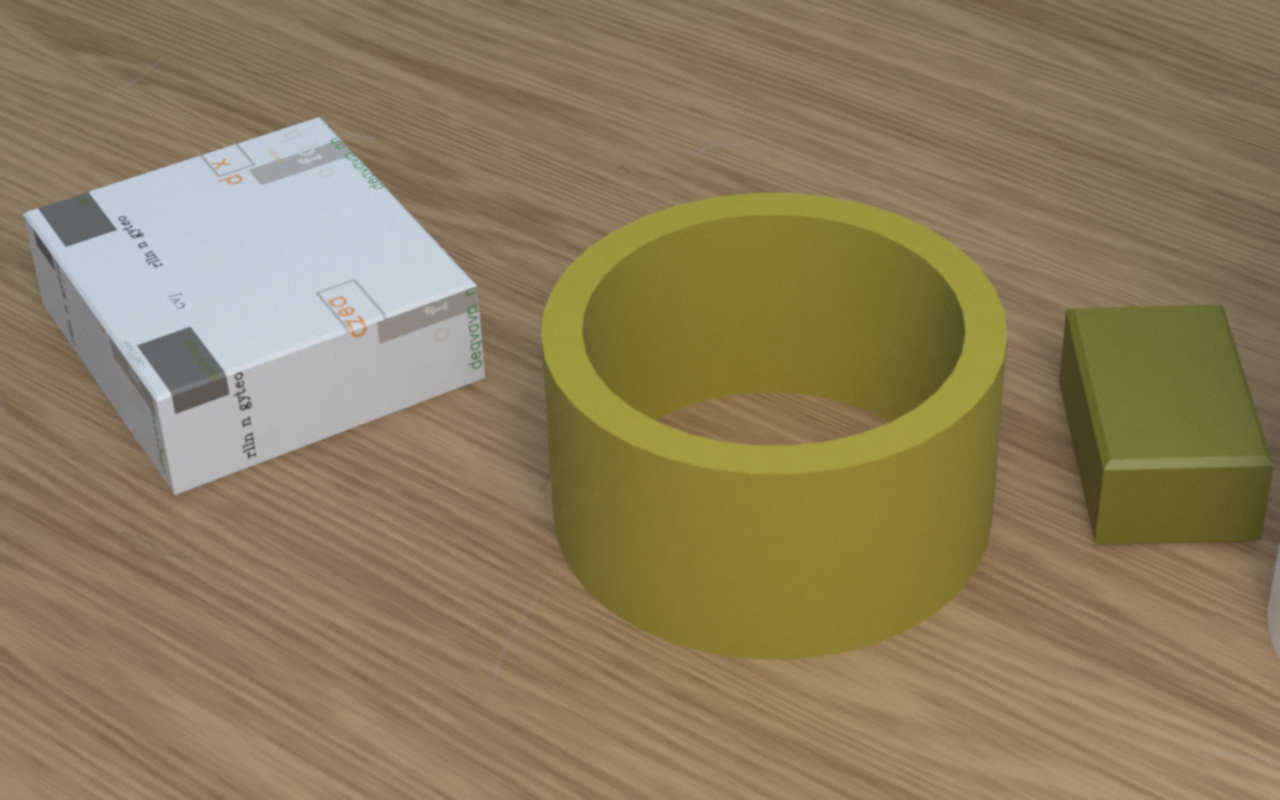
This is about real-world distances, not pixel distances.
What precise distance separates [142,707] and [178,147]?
20.1cm

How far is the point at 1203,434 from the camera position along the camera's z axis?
0.502 m

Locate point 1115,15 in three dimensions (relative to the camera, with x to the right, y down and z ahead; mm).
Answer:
(130, -105, 677)

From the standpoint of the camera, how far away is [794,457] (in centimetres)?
46.2

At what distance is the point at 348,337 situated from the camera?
532 millimetres

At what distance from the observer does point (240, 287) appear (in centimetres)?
54.4

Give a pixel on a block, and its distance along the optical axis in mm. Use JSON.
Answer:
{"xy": [1163, 425], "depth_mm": 505}

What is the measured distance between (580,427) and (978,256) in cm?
15.2

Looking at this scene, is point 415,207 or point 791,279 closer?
point 791,279

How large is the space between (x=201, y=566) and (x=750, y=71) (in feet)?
0.737

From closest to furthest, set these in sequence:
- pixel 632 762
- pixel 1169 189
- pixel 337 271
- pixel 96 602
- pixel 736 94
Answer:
pixel 632 762, pixel 96 602, pixel 337 271, pixel 1169 189, pixel 736 94

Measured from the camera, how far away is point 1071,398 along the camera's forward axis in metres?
0.534

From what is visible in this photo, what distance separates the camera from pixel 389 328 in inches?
21.13

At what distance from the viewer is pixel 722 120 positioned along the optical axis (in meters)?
0.641

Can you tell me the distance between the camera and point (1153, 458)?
0.497 metres

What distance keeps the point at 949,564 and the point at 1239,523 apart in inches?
2.47

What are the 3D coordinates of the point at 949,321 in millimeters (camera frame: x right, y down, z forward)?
(63, -16, 507)

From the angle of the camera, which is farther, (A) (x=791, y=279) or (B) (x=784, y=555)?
(A) (x=791, y=279)
